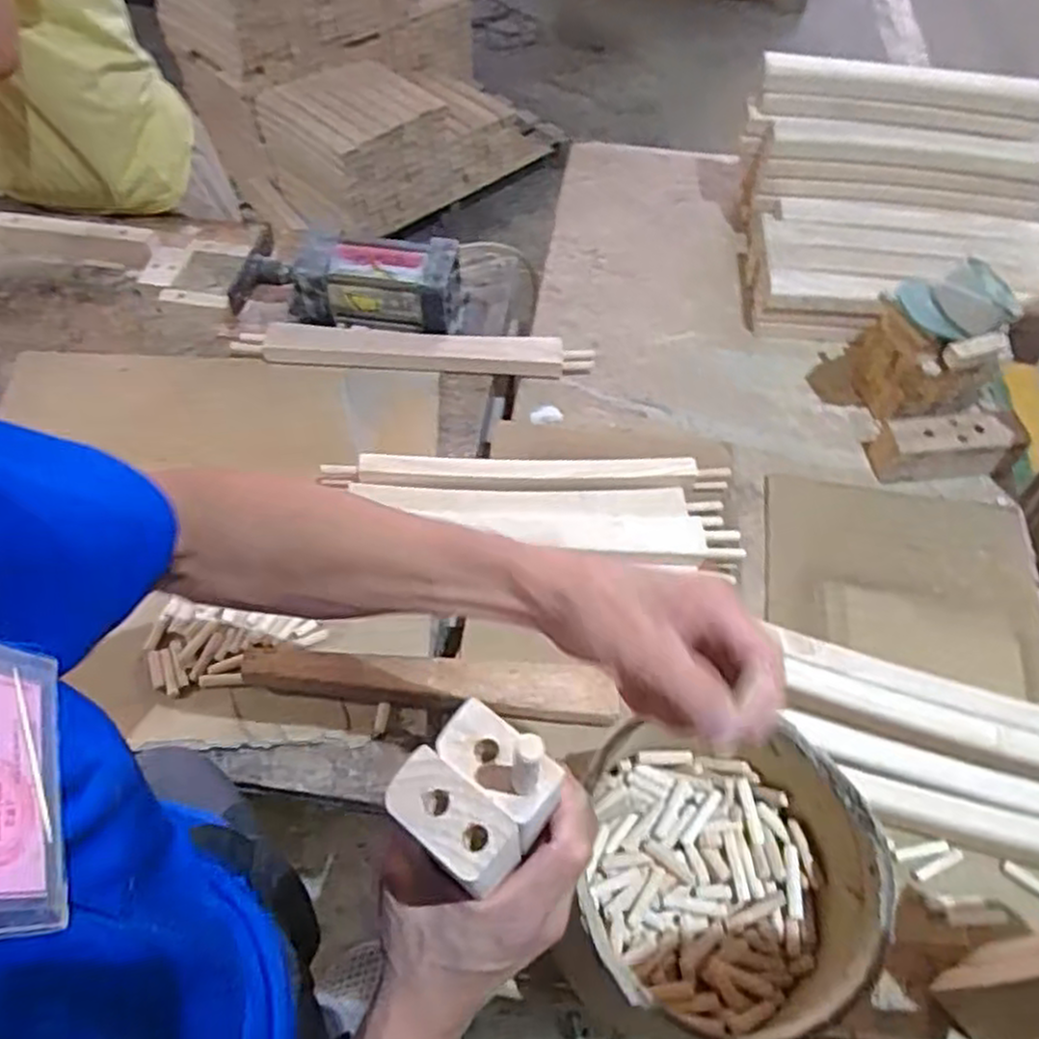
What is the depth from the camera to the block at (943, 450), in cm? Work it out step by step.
Edge pixels: (864, 452), (1025, 435)
True span across the view ≈ 18.7 cm
Span in the image = √((1025 - 864)² + (452 - 435)²) = 162 px
Focal length ≈ 770 px
Depth = focal length · true span / span in the image = 770 · 18.7 / 162 = 88.9 cm
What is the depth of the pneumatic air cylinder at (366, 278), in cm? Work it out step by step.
Edge pixels: (292, 281), (461, 287)
True span across the view ≈ 21.7 cm
Span in the image = √((461 - 292)² + (287 - 281)²) = 169 px
Depth = focal length · true span / span in the image = 770 · 21.7 / 169 = 98.9 cm
